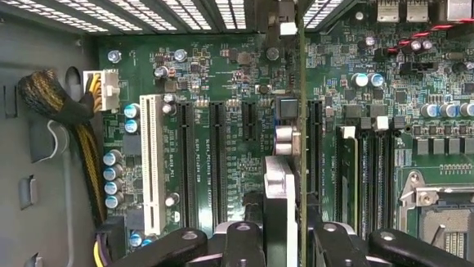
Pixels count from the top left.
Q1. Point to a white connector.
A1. (151, 160)

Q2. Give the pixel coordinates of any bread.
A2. Bread not found

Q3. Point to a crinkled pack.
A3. Not visible

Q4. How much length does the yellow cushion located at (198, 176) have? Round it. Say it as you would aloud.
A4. Not in the image

